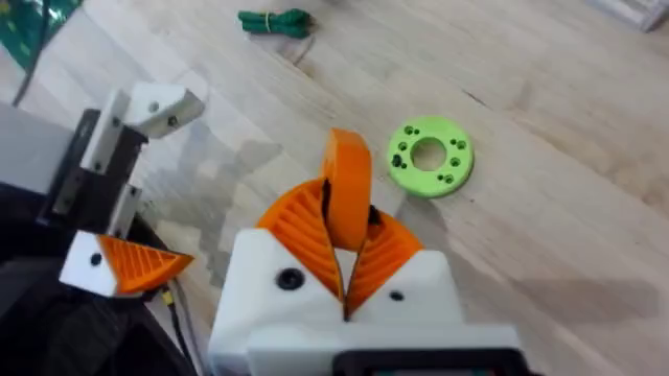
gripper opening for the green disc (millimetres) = 87
